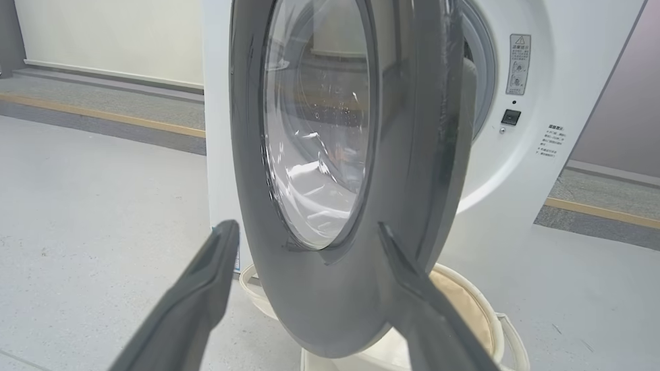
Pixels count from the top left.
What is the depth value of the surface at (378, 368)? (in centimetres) Its depth is about 41.3 centimeters.
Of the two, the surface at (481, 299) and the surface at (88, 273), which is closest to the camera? Closer: the surface at (481, 299)
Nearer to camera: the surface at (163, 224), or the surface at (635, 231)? The nearer one is the surface at (163, 224).
